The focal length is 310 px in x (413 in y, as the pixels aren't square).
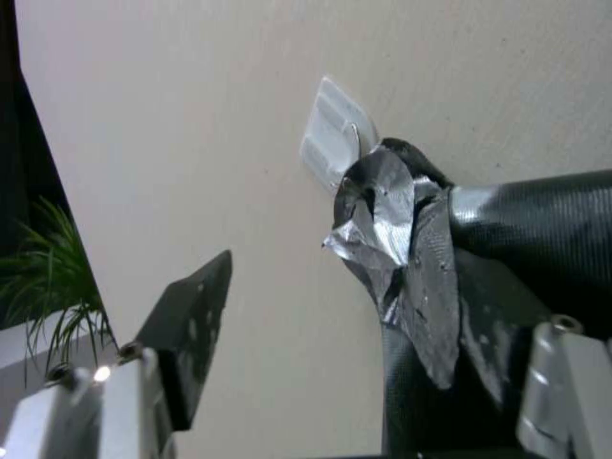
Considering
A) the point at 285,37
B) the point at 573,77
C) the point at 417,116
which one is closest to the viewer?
the point at 573,77

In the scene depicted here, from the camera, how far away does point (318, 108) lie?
194 millimetres

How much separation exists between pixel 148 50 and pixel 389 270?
35.6 centimetres

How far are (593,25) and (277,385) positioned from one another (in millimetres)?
249

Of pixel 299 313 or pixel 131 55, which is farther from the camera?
pixel 131 55

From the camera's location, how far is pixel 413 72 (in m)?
0.152

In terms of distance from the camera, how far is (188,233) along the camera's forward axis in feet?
1.143

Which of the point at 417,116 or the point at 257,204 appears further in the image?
the point at 257,204

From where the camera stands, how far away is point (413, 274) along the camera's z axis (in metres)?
0.132

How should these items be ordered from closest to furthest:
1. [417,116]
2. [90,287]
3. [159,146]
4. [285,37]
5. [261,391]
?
[417,116] < [285,37] < [261,391] < [159,146] < [90,287]

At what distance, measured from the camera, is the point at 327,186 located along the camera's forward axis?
7.69 inches

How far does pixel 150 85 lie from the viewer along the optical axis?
1.218ft

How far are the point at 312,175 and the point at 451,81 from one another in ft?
0.304

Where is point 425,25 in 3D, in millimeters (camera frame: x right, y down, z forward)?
(56, -73, 146)

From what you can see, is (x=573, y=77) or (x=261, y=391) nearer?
(x=573, y=77)

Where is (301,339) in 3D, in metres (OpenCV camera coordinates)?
(-0.003, 0.061, 0.234)

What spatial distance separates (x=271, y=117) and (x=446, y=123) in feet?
0.410

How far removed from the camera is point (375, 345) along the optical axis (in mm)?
189

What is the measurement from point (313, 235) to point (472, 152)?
0.343ft

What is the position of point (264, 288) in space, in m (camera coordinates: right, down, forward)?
(-0.034, 0.035, 0.256)

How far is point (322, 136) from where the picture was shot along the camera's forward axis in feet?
0.633

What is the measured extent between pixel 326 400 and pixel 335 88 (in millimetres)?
160

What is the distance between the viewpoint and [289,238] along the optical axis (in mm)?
229
